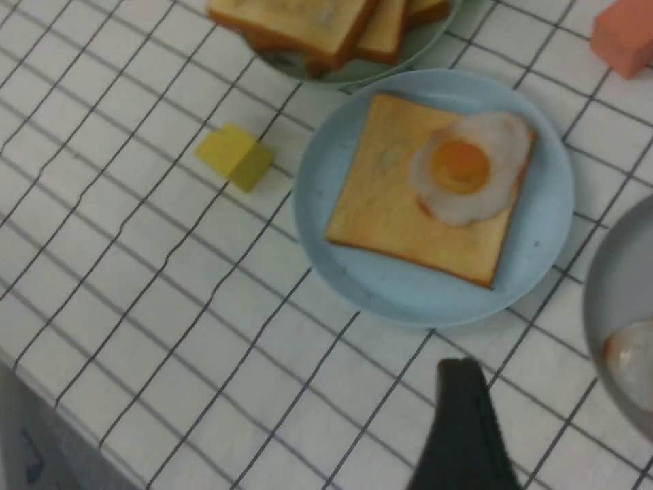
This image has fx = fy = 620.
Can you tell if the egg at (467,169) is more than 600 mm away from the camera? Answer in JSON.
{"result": false}
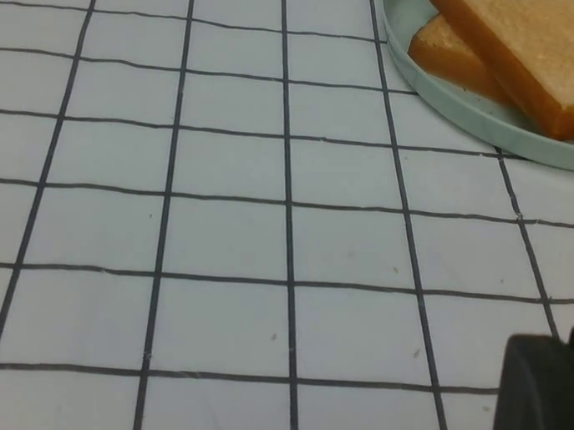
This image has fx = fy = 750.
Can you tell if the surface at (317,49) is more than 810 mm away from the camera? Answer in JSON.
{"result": false}
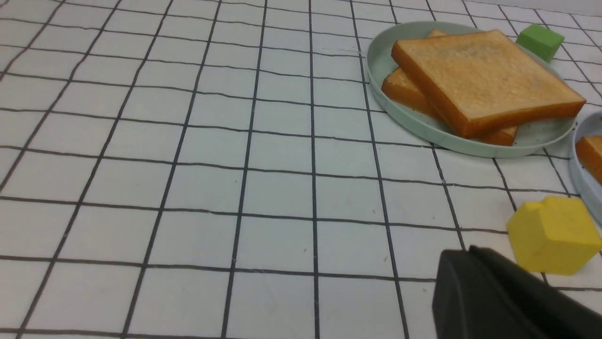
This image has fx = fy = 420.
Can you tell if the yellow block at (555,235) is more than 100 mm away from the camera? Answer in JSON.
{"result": true}
